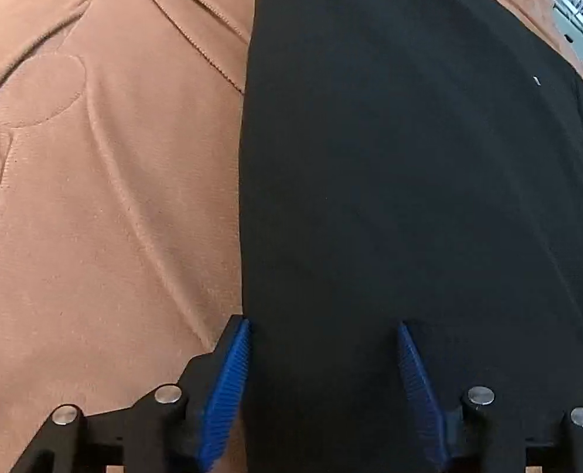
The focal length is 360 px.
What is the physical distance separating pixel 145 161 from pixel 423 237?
0.122 m

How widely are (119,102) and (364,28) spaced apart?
0.123m

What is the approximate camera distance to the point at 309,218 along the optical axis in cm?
13.2

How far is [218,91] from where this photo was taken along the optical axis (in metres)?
0.173

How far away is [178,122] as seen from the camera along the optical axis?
15.9 centimetres

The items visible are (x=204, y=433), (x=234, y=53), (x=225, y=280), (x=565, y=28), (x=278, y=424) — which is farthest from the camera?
(x=565, y=28)

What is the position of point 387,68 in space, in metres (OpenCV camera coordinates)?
(0.043, -0.078, 0.151)

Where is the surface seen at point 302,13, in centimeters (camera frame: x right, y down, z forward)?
(0.3, -10.9, 15.3)

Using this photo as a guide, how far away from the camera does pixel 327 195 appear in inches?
5.30

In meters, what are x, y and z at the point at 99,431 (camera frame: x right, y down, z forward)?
(-0.046, 0.046, 0.068)

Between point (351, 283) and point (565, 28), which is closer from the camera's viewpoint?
point (351, 283)

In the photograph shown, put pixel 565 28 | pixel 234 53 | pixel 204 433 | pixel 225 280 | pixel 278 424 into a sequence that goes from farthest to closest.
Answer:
1. pixel 565 28
2. pixel 234 53
3. pixel 225 280
4. pixel 278 424
5. pixel 204 433

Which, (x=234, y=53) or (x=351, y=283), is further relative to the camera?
(x=234, y=53)

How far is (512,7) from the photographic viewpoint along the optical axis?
459 millimetres

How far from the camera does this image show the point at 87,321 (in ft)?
0.382

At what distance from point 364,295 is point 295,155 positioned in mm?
59

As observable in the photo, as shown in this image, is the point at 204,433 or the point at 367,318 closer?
the point at 204,433

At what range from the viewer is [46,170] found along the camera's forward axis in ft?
0.421

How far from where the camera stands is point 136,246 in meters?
0.133

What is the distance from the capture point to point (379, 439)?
4.58 inches

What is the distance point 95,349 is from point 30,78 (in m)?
0.140

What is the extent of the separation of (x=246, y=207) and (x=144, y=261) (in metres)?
0.046

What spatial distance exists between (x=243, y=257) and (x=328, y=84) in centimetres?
8.1
